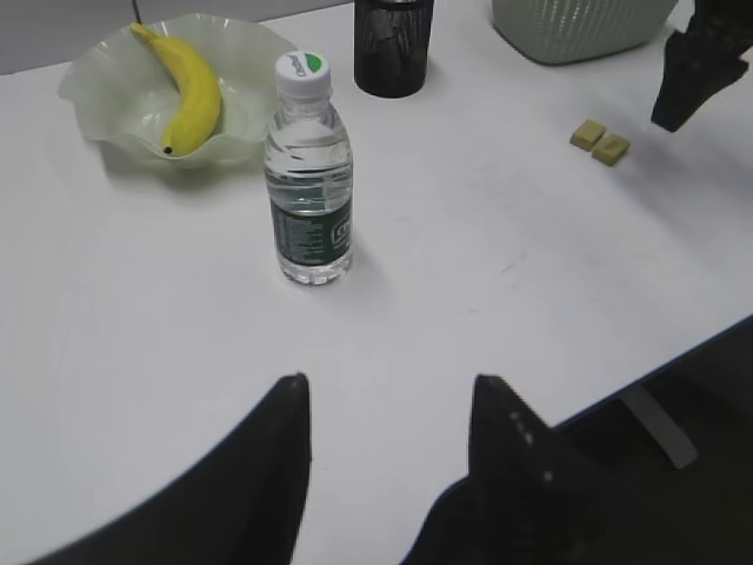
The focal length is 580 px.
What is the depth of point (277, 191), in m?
0.375
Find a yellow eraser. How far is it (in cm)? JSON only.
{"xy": [592, 130], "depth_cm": 56.2}
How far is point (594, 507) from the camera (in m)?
0.073
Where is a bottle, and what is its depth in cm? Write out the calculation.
Location: (310, 159)
Edge pixels: (266, 168), (352, 168)
Apparent size = 352 - 266 = 86 px
Actual size ≈ 5.5 cm
Depth = focal length · actual size / apparent size = 580 · 5.5 / 86 = 37.1 cm
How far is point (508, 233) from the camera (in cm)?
48.6
